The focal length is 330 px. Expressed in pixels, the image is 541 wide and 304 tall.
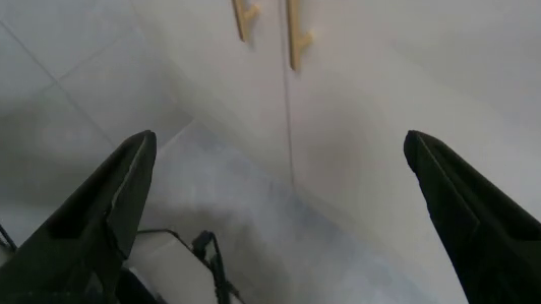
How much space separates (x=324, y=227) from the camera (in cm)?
89.0

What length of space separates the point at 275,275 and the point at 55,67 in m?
0.690

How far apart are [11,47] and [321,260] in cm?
81.7

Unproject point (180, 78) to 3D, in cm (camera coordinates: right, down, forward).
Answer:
(-23.7, -19.2, 85.6)

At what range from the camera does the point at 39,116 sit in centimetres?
70.4

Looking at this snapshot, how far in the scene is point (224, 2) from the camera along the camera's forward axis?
19.86 inches

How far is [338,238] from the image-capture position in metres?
0.873

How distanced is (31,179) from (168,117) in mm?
391

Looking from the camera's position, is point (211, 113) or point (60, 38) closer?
point (60, 38)

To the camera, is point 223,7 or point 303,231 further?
point 303,231

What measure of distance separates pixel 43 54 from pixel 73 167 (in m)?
0.316

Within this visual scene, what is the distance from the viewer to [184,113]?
1.038m

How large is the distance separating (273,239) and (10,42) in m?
0.717

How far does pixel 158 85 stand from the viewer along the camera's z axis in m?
0.905

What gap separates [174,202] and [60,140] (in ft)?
1.090

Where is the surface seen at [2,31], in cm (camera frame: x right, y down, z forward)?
(-48.6, -22.0, 57.2)

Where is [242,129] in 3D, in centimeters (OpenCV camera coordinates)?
(-7.1, -5.6, 82.6)

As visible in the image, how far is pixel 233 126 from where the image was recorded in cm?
85.3

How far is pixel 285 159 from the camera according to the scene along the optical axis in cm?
77.6

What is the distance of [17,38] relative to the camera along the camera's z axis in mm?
596
